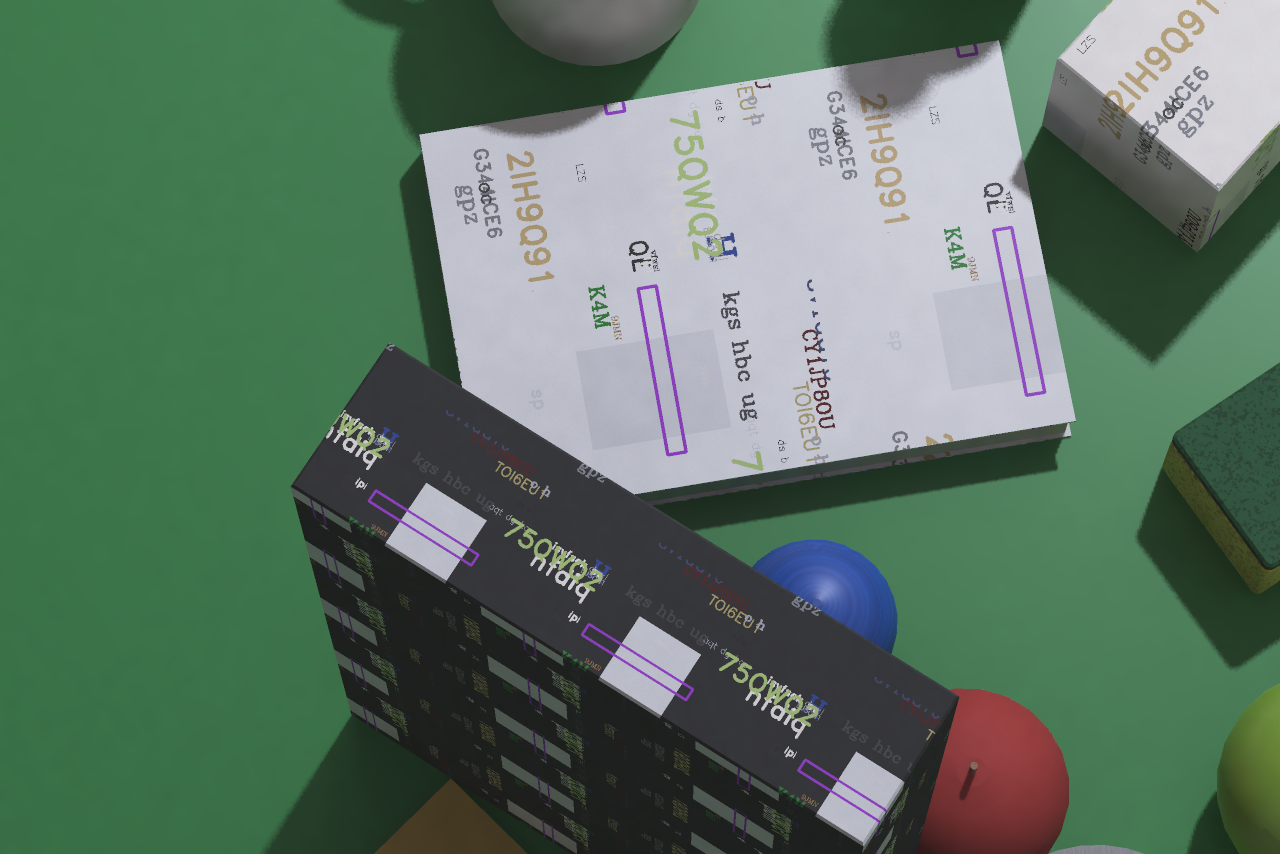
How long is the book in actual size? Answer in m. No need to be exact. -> 0.2 metres
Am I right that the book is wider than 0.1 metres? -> yes
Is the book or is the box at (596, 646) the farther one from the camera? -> the book
